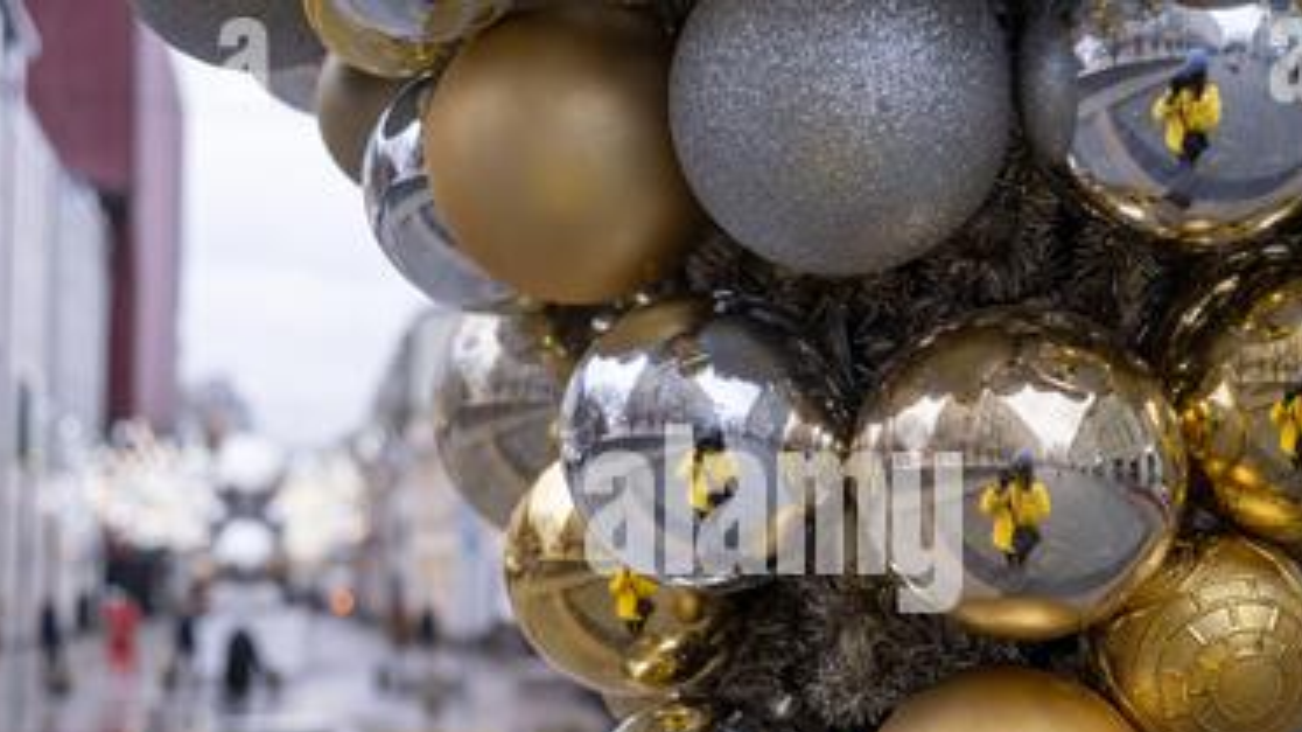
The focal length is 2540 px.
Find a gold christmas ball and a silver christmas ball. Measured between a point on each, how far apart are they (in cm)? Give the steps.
Gold christmas ball: pixel (1023, 471), depth ≈ 107.7 cm
Silver christmas ball: pixel (694, 439), depth ≈ 112.6 cm
Gap across the image ≈ 14.2 cm
Depth gap = 112.6 - 107.7 = 4.9 cm
Straight-line distance = √(gap across the image² + depth gap²) = √(14.2² + 4.9²) = 15.0 cm
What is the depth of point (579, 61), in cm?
116.2
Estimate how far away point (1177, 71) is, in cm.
107.6
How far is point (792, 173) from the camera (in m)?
1.07
